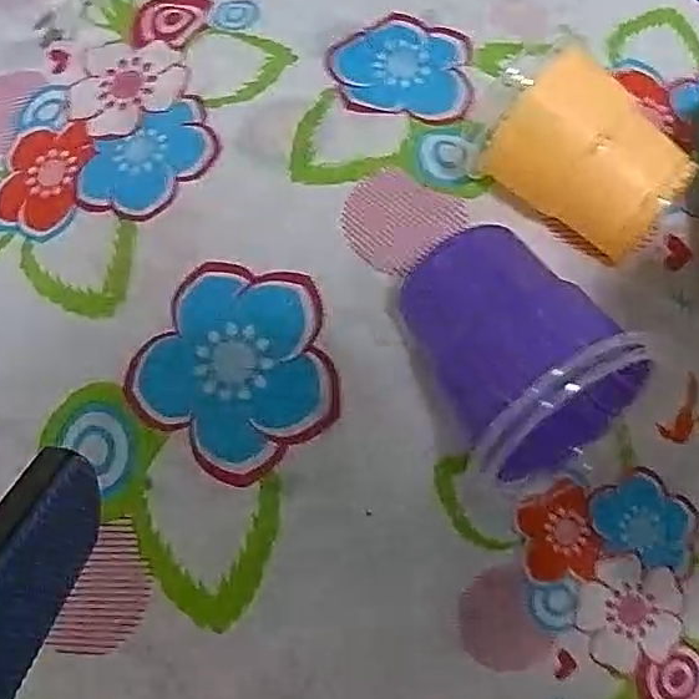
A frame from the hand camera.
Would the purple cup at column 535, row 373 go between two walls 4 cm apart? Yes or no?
no

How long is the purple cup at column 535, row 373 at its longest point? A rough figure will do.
I make the purple cup at column 535, row 373 about 9 cm.

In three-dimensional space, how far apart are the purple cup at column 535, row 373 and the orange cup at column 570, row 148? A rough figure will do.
~10 cm

